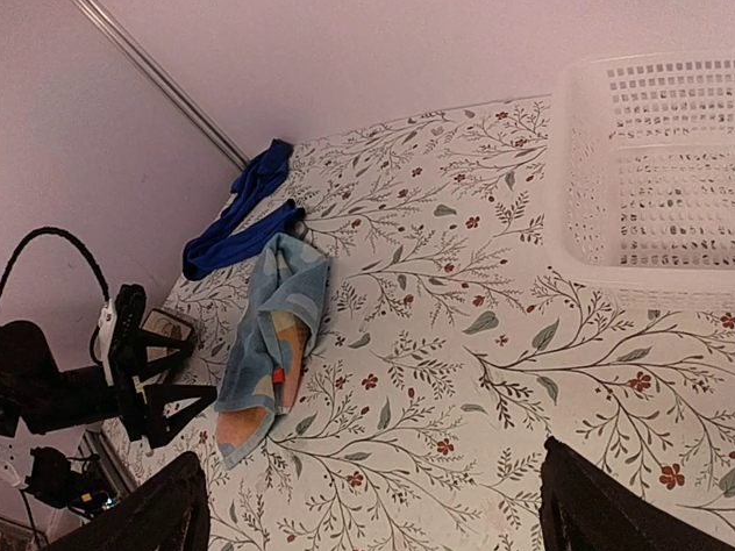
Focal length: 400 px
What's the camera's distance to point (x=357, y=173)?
60.4 cm
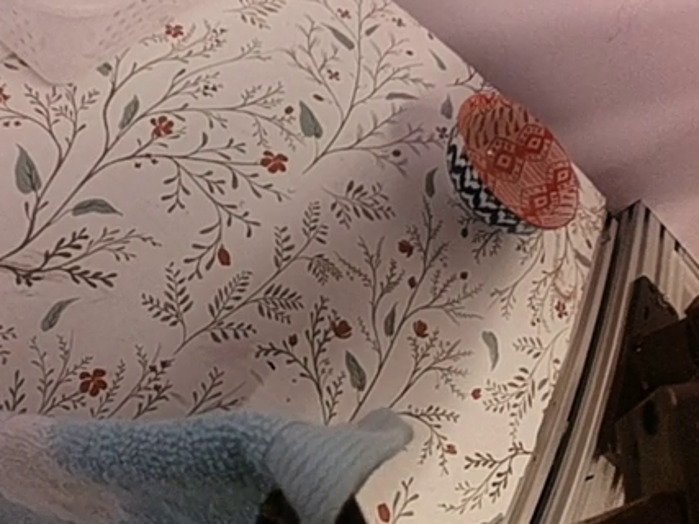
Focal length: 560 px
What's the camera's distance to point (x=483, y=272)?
40.1 cm
